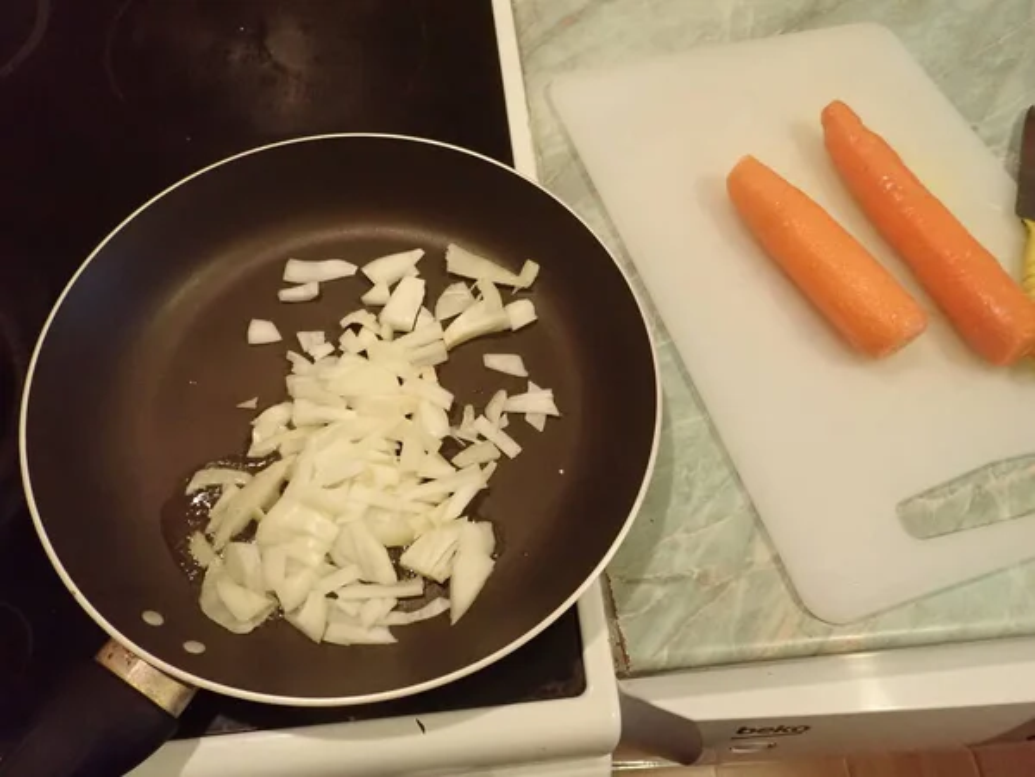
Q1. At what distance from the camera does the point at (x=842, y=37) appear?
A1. The point at (x=842, y=37) sits about 0.841 m away.

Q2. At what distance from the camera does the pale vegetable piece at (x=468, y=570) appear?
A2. The pale vegetable piece at (x=468, y=570) sits about 0.644 m away.

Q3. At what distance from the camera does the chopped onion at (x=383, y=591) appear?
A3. The chopped onion at (x=383, y=591) sits about 0.639 m away.

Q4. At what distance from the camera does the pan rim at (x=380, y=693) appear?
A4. The pan rim at (x=380, y=693) sits about 0.602 m away.

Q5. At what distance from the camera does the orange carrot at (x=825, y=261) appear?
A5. The orange carrot at (x=825, y=261) sits about 0.732 m away.

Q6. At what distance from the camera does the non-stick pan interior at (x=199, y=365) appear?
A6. The non-stick pan interior at (x=199, y=365) sits about 0.709 m away.

